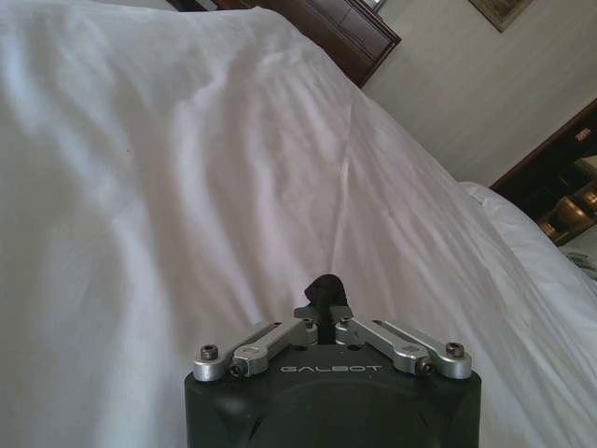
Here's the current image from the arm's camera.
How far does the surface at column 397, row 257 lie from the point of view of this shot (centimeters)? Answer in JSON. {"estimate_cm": 45.7}
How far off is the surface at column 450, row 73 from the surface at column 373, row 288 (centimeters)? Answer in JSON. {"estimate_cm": 320.6}
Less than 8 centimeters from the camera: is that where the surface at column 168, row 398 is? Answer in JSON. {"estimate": false}
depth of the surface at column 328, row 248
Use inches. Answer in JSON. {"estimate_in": 13.5}
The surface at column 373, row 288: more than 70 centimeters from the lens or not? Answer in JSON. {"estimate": false}
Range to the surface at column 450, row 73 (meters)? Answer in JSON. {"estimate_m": 3.022}
